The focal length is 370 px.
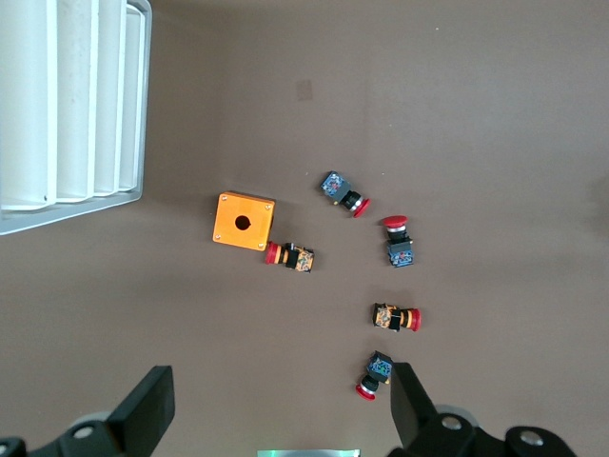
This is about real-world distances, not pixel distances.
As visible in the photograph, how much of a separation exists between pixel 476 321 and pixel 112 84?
65.8 cm

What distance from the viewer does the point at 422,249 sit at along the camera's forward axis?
1.997ft

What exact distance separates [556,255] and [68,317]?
83.4cm

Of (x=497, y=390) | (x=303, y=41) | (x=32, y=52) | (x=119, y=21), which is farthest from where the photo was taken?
(x=497, y=390)

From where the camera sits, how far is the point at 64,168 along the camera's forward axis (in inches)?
15.52

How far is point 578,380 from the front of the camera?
26.14 inches

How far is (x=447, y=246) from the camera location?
0.608 meters

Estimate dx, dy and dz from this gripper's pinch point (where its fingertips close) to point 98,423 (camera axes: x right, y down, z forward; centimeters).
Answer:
(-5.1, -0.6, -5.7)

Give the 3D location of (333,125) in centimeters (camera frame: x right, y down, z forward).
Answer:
(4.0, -16.5, 56.6)

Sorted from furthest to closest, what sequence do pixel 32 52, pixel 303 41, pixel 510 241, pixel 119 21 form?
1. pixel 510 241
2. pixel 303 41
3. pixel 119 21
4. pixel 32 52

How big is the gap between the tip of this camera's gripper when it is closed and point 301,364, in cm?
51.3

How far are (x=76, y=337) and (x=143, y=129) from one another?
0.376 m

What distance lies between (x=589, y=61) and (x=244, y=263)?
61.5 cm

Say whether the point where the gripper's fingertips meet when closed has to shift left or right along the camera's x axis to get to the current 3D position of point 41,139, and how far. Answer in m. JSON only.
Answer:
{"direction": "left", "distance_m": 0.245}

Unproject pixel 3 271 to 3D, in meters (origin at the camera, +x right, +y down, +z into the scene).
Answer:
(-0.504, 0.065, 0.606)

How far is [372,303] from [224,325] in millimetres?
256

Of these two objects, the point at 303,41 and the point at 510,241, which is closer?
the point at 303,41

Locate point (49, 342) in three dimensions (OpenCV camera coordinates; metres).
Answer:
(-0.448, 0.190, 0.633)

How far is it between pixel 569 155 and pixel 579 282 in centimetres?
21.7

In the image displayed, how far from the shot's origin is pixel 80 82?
0.392 m

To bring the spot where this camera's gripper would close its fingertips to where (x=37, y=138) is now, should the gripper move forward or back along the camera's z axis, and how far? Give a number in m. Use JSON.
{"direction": "forward", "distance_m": 0.183}

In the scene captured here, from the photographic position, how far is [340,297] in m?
0.624

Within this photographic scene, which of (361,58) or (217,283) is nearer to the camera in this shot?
(361,58)

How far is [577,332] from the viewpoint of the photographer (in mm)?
645

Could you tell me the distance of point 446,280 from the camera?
2.036 feet

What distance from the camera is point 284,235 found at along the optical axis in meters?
0.600

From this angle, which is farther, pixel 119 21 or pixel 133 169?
pixel 133 169
